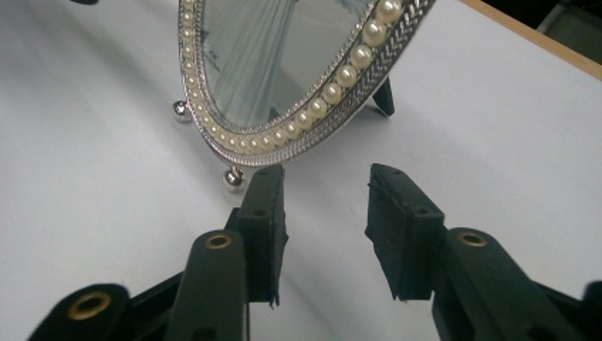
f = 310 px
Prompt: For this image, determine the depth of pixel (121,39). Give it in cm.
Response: 20.9

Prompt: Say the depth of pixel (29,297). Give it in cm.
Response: 11.6

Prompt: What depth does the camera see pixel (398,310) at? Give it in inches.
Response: 5.5

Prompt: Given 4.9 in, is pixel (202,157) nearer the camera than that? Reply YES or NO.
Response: NO

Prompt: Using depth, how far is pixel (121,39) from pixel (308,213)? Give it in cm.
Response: 17.6

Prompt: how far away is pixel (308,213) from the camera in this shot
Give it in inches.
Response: 6.3

